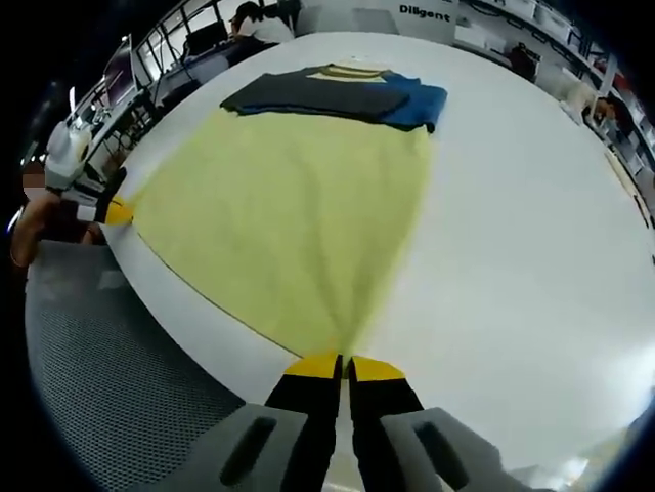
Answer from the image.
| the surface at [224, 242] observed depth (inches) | 6.4 |
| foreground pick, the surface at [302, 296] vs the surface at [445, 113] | surface at [302, 296] |
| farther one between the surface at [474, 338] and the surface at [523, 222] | surface at [523, 222] |
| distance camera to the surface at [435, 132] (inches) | 7.8 |
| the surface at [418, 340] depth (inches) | 4.8 |
